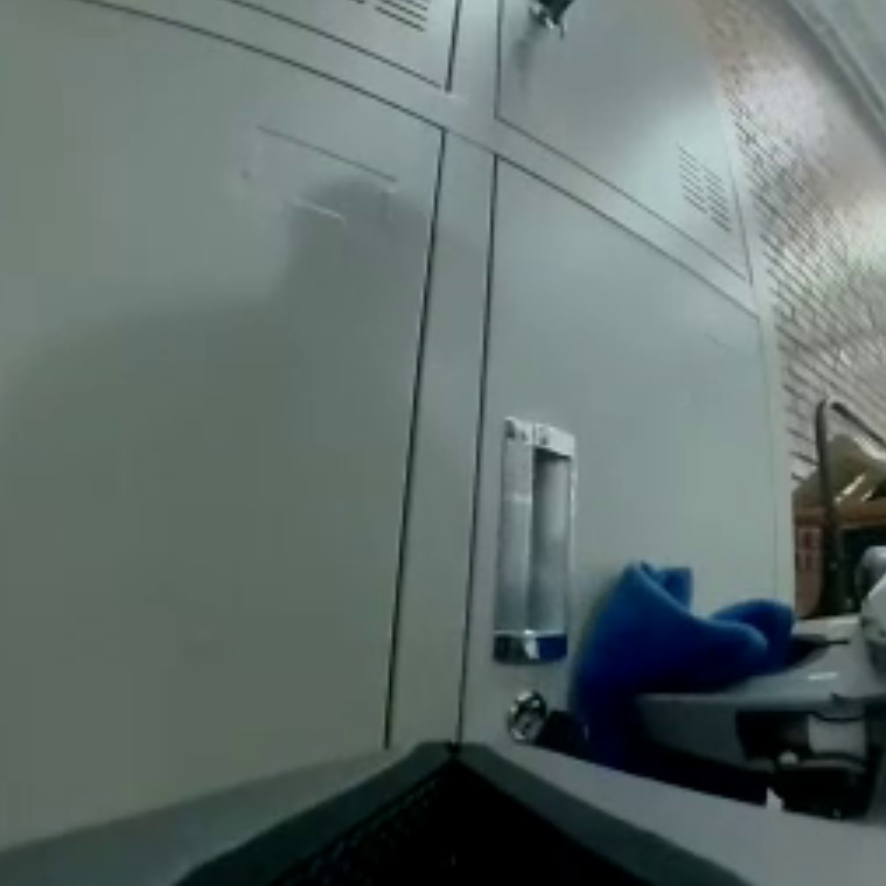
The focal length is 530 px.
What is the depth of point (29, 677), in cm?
12.9
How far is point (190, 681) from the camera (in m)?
0.154
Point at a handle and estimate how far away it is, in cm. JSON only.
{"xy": [530, 541], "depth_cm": 23.1}
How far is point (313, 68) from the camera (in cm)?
20.3
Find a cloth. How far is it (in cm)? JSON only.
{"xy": [670, 628], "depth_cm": 20.6}
